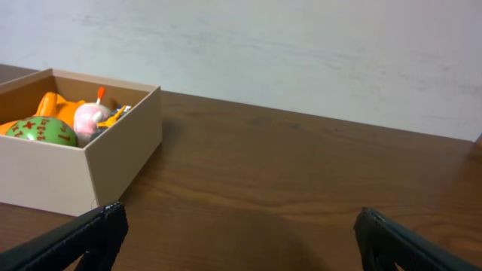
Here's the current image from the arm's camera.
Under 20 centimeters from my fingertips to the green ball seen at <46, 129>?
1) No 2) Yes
1
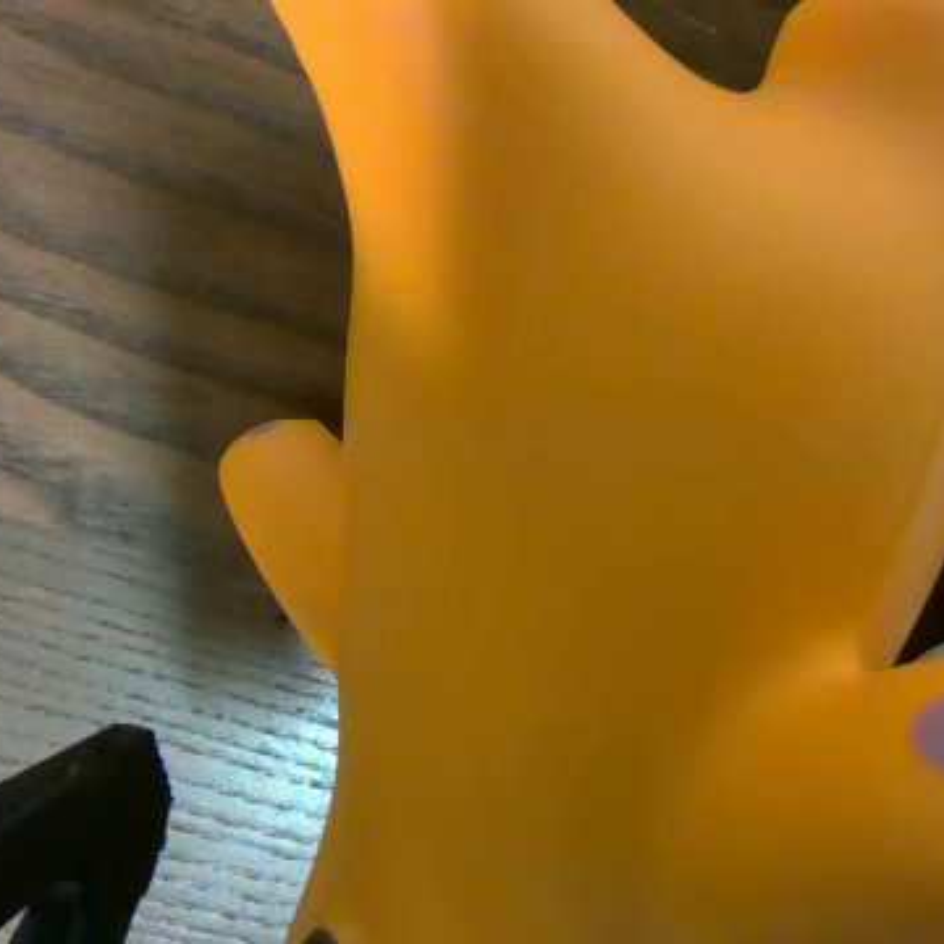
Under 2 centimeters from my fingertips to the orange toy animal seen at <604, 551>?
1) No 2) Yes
1
